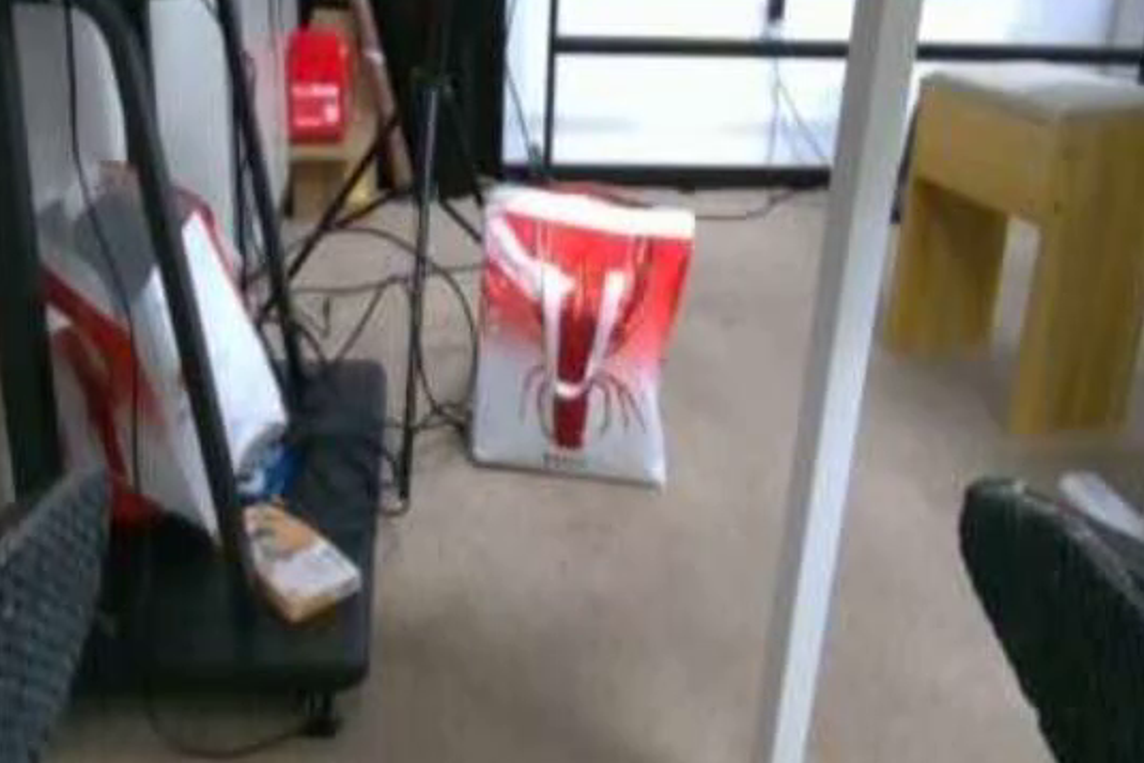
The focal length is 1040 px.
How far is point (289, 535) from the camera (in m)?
1.189
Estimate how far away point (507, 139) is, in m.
2.845
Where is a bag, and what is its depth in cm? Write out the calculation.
Position in the image: (584, 272)
Endpoints: (481, 322), (666, 344)
Apparent size = √((666 − 481)² + (344 − 322)²) = 186 px
Real size ≈ 26.4 cm
Depth = focal length × real size ÷ apparent size = 1040 × 26.4 ÷ 186 = 147.6 cm
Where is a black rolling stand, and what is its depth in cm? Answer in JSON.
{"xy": [193, 625], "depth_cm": 109.7}
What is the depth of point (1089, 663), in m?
0.100
